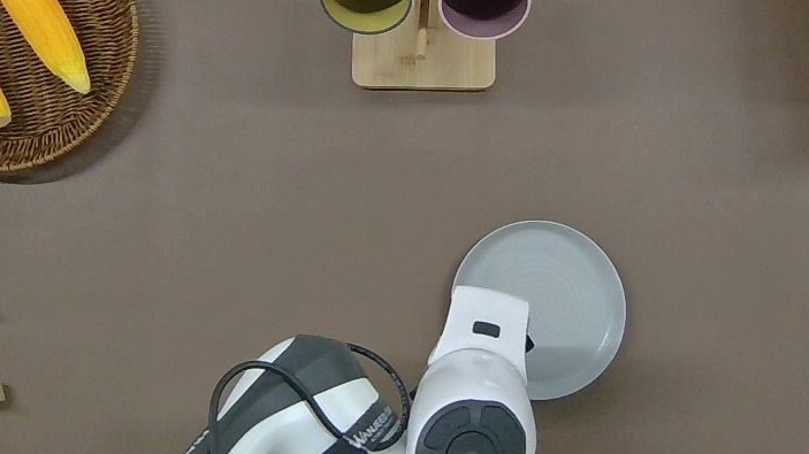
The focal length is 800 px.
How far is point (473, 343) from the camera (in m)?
0.632
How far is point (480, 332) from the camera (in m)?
0.635
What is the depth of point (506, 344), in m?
0.634
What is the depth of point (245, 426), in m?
0.499
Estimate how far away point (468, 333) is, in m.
0.635
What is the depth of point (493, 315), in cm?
64.1
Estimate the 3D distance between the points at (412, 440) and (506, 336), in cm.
15.9
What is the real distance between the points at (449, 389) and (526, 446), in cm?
5.9
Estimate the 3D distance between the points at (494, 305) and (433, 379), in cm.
10.9
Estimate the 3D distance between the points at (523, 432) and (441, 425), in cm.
5.3
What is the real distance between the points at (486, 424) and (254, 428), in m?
0.146
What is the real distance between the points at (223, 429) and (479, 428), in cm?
15.8
